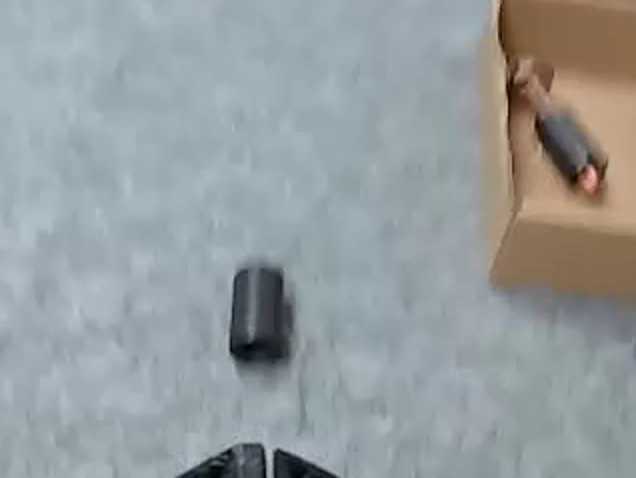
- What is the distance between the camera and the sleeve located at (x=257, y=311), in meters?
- 0.304 m.
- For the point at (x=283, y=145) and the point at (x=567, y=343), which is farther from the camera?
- The point at (x=283, y=145).
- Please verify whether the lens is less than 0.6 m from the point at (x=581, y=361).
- Yes.
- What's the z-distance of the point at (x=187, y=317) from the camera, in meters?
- 0.330 m.
